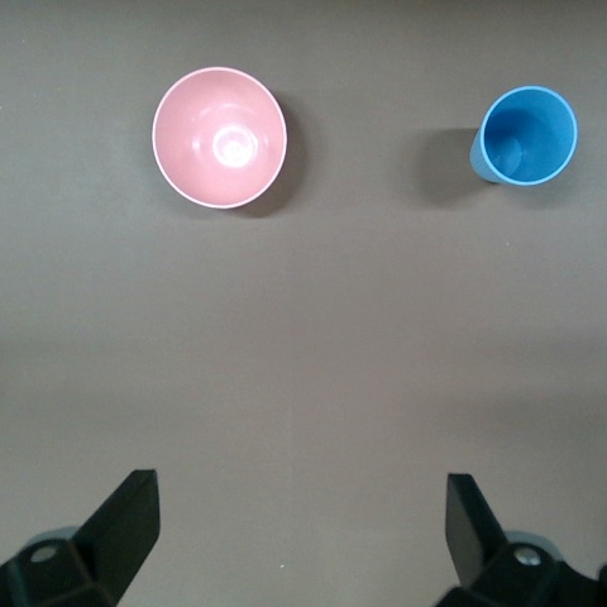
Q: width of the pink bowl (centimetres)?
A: 13.4 cm
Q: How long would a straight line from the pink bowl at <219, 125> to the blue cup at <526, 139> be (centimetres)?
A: 32.2 cm
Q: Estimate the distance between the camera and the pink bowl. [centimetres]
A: 52.2 cm
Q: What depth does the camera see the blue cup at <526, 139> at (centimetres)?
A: 49.9 cm
